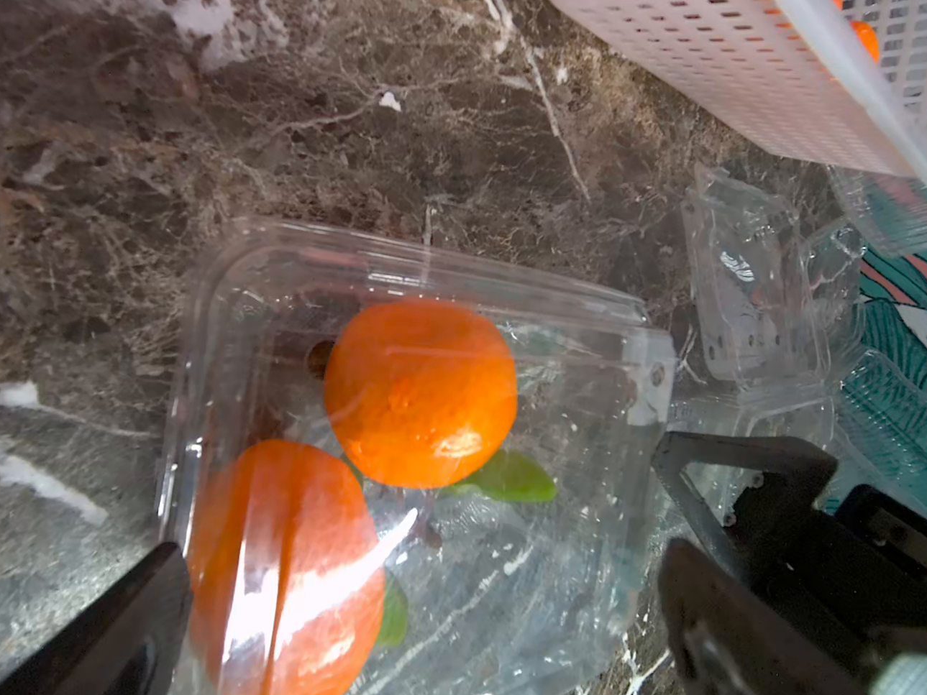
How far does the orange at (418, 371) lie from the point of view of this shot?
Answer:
14.3 cm
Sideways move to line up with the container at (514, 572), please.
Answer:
right 5.0 cm
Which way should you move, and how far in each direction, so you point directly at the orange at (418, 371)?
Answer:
left 0.0 cm, up 0.4 cm
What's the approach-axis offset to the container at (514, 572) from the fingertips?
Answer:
10.2 cm
